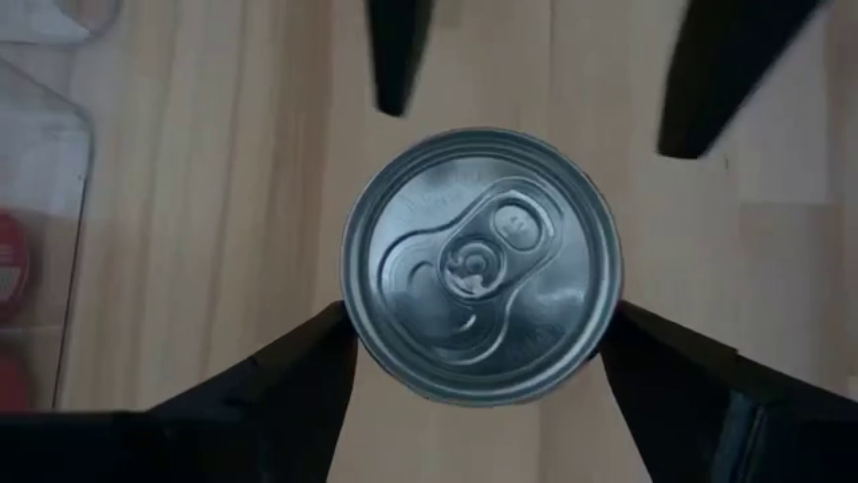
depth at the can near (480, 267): 88 mm
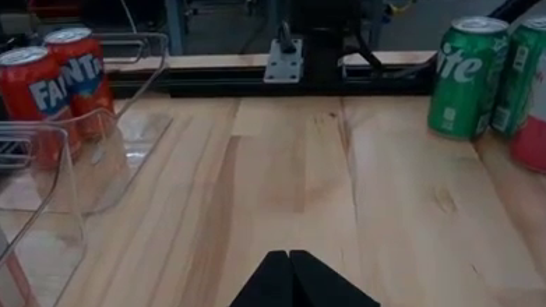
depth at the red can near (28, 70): 460 mm
